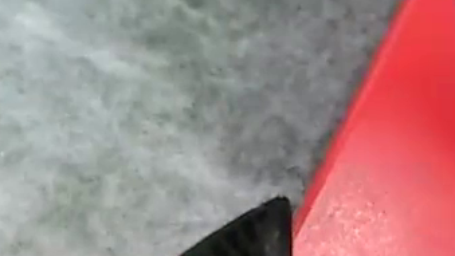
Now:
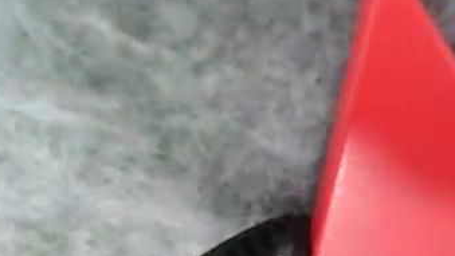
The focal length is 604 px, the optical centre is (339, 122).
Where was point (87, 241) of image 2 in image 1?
[118, 186]
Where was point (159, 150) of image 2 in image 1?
[192, 108]
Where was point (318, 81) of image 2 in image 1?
[330, 62]
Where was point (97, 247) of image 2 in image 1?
[125, 192]
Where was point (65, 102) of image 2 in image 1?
[124, 56]
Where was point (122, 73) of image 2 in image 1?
[174, 36]
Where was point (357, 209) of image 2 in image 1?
[350, 179]
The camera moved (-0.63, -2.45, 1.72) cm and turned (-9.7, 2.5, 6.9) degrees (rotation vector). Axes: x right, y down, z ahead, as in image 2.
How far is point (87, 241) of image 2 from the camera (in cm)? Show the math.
In image 1: (118, 186)
Lens distortion: small
With the camera's turn undone = (118, 186) rotated by (9.7, -2.5, -6.9) degrees = (93, 112)
Shift in y = 112 − 241 = -129 px
Pixels from centre = 112 − 122 = -10 px
Depth = (focal length × move down − pixels from centre × move ahead) / shift = (604 × (-2.45) − (-10) × 1.72) / (-129) = (-1479.8 − (-17.2)) / (-129) = -1462.6 / (-129) = 11.3 cm
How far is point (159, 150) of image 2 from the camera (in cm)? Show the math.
In image 1: (192, 108)
Lens distortion: small
With the camera's turn undone = (192, 108) rotated by (9.7, -2.5, -6.9) degrees = (154, 24)
Shift in y = 24 − 150 = -126 px
Pixels from centre = 24 − 122 = -98 px
Depth = (focal length × move down − pixels from centre × move ahead) / shift = (604 × (-2.45) − (-98) × 1.72) / (-126) = (-1479.8 − (-168.56)) / (-126) = -1311.24 / (-126) = 10.4 cm
